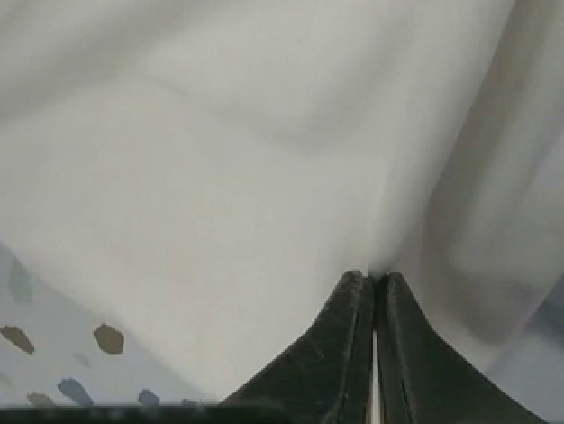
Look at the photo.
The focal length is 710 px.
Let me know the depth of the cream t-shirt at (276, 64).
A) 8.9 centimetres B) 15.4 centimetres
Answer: B
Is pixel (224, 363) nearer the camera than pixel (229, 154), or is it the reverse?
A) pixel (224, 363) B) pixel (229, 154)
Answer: B
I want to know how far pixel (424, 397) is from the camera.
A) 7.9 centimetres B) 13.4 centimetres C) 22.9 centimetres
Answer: A
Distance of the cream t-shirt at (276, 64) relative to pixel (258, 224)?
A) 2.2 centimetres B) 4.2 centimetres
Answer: B
